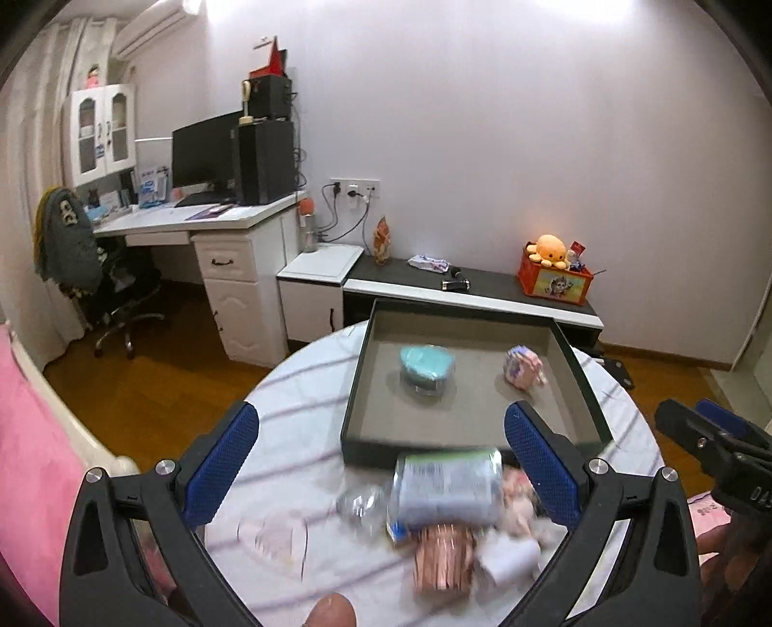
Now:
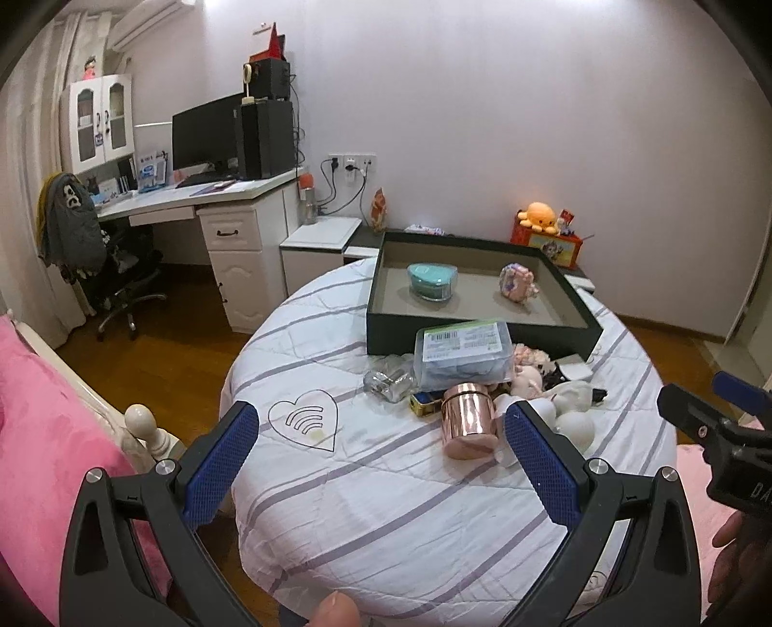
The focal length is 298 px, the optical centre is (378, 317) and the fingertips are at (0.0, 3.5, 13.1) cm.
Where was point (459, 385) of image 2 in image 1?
[438, 526]
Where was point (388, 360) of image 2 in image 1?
[366, 478]
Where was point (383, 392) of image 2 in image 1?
[356, 521]
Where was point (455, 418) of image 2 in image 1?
[429, 561]
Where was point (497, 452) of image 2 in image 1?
[470, 588]
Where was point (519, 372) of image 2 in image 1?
[508, 506]
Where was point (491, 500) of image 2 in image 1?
out of view
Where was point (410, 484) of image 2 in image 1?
[376, 614]
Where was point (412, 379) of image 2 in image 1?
[388, 508]
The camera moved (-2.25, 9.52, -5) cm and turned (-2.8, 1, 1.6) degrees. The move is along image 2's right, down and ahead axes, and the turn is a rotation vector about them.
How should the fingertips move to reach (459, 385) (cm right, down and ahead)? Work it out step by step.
In image 1: (438, 526)
Lens distortion: too large to triangulate
Depth by eye ~ 24.4 cm
Right of the camera ~ 7.0 cm
Down from the camera ~ 5.8 cm
Offset = (right, down, depth) - fingertips = (7.0, 5.8, 24.4) - (0.0, 3.5, 13.1) = (7.0, 2.3, 11.3) cm
Would the fingertips close on that exact spot? no
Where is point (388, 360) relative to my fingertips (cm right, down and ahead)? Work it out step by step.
In image 1: (366, 478)
Lens distortion: too large to triangulate
Depth by eye ~ 31.2 cm
Right of the camera = (x - centre x) * depth / focal length = (388 - 378) * 31.2 / 298 = 1.0 cm
Down from the camera = (y - centre y) * depth / focal length = (360 - 317) * 31.2 / 298 = 4.5 cm
Offset = (right, down, depth) - fingertips = (1.0, 4.5, 31.2) - (0.0, 3.5, 13.1) = (1.0, 1.0, 18.1) cm
Would the fingertips close on that exact spot? no
